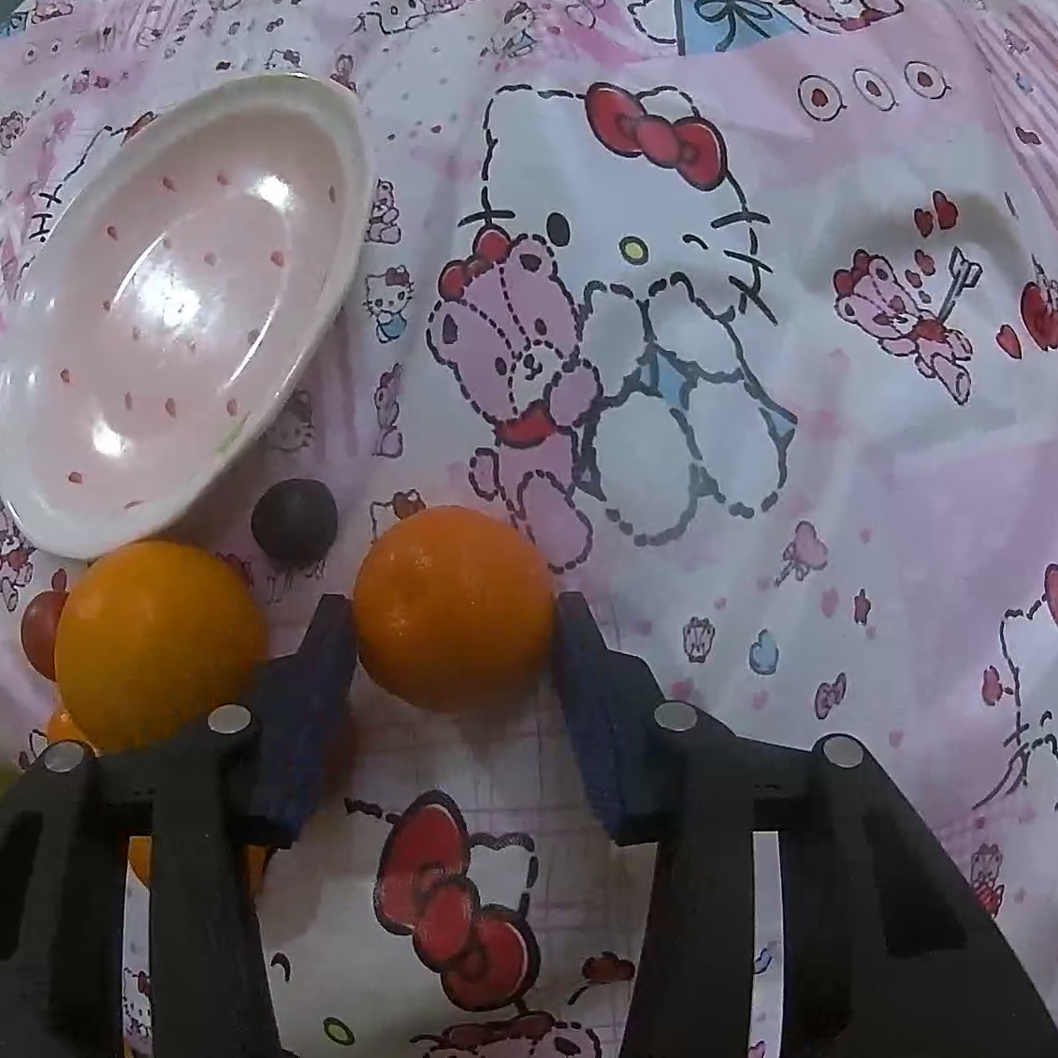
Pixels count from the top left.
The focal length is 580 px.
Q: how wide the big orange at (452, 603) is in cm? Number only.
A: 3.9
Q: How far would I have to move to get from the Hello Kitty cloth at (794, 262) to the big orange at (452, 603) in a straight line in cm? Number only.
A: 12.4
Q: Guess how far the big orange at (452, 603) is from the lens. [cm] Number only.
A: 10.2
